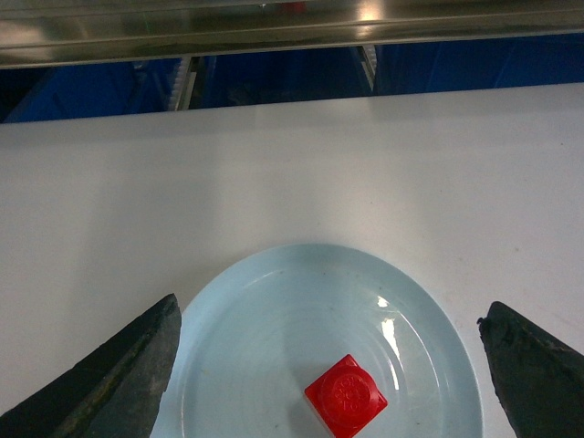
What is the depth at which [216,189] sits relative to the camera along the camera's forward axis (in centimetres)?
29.6

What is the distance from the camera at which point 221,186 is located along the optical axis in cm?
29.8

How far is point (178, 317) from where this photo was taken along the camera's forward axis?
0.097 m

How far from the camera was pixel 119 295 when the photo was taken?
25.1 centimetres

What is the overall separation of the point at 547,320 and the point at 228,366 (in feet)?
0.684

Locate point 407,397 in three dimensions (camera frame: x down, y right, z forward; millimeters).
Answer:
(98, 63, 211)

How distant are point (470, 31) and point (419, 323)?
21.3 cm

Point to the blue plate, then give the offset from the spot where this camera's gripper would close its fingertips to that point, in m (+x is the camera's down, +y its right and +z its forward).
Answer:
(238, 366), offset (0.062, -0.046, 0.121)

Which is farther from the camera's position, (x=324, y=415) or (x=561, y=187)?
(x=561, y=187)

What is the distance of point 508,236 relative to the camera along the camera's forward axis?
10.68 inches

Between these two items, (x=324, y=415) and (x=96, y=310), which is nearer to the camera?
(x=324, y=415)

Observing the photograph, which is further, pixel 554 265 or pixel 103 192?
pixel 103 192

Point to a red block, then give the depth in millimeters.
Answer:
(347, 395), 165 millimeters

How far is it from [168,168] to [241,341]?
0.539 feet

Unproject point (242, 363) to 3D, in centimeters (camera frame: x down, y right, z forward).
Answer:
(8.3, -3.4, 22.3)

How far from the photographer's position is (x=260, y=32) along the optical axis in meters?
0.255

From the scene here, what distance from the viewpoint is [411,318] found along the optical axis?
23.1 centimetres

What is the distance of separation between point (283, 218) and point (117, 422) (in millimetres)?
215

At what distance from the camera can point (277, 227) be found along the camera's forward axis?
0.276 m
